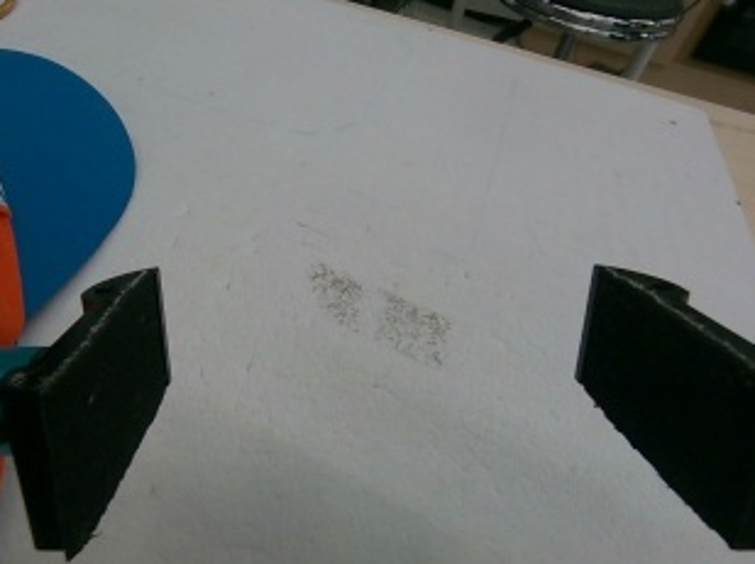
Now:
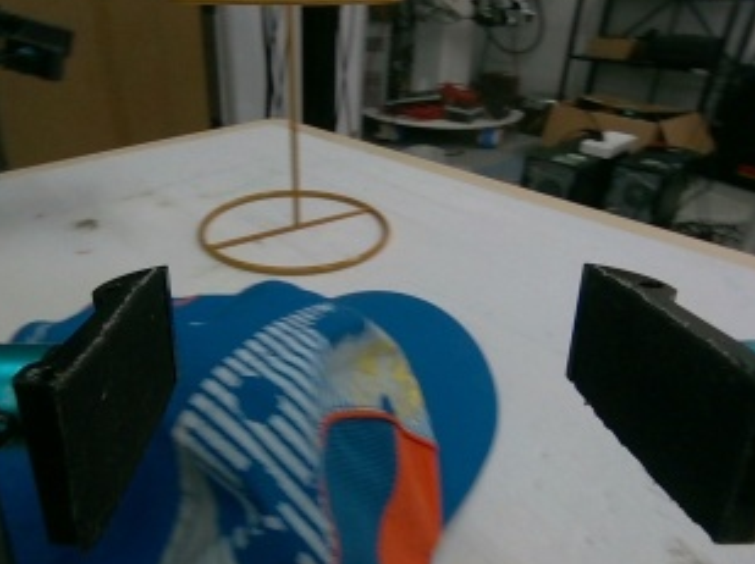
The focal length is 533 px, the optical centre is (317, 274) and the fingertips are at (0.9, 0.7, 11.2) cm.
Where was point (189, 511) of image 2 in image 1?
out of view
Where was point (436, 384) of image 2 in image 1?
[48, 153]
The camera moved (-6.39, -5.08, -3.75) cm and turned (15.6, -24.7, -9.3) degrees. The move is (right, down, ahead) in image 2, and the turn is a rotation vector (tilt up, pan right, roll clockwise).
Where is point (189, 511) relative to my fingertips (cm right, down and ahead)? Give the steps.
Same point in image 1: out of view, so can't triangulate
Depth ≈ 12.5 cm
Right of the camera = (x − centre x) × depth ÷ focal length = (189 − 317) × 12.5 ÷ 533 = -3.0 cm
Down from the camera = (y − centre y) × depth ÷ focal length = (511 − 274) × 12.5 ÷ 533 = 5.6 cm
From the fingertips = (right, down, depth) − fingertips = (-3.0, 5.6, 12.5) − (0.9, 0.7, 11.2) = (-3.9, 4.9, 1.3) cm
Between the fingers? no
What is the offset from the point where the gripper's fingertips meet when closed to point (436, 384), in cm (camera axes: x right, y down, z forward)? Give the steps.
Same point in image 1: (48, 153)
Lens distortion: small
With the camera's turn undone = (48, 153) rotated by (-15.6, 24.7, 9.3) degrees = (310, 287)
Disparity in x = 310 − 436 = -126 px
Pixels from centre = 310 − 317 = -7 px
Depth = (focal length × move right − pixels from centre × move ahead) ÷ disparity = (533 × (-6.39) − (-7) × (-3.75)) ÷ (-126) = (-3405.87 − 26.25) ÷ (-126) = -3432.12 ÷ (-126) = 27.2 cm
Right of the camera = (x − centre x) × depth ÷ focal length = (436 − 317) × 27.2 ÷ 533 = 6.1 cm
Down from the camera = (y − centre y) × depth ÷ focal length = (384 − 274) × 27.2 ÷ 533 = 5.6 cm
From the fingertips = (right, down, depth) − fingertips = (6.1, 5.6, 27.2) − (0.9, 0.7, 11.2) = (5.2, 4.9, 16.0) cm
Between the fingers? no
